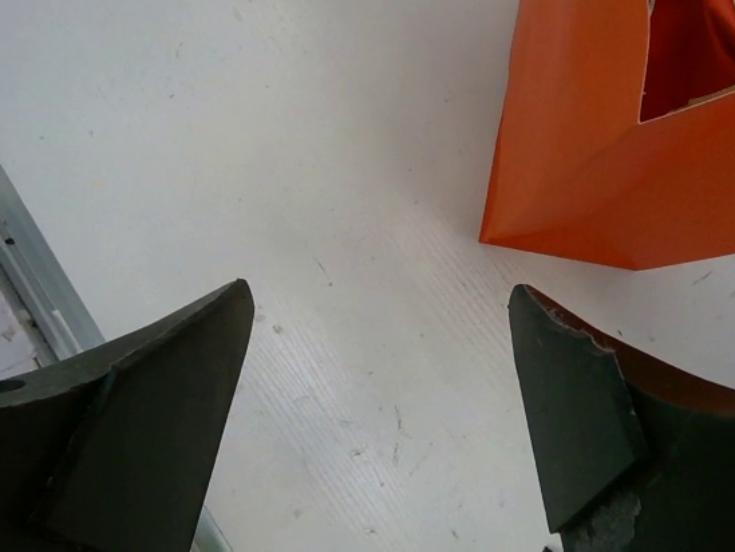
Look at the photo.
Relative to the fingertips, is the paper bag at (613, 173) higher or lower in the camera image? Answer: In the camera image, the paper bag at (613, 173) appears higher than the fingertips.
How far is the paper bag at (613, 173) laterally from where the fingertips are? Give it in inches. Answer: 2.6 inches to the right, roughly.
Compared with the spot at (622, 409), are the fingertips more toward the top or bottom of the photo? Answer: The fingertips are nearer the top of the photo than the spot at (622, 409).
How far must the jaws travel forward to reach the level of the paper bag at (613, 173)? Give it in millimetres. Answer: About 28 millimetres, forward only.
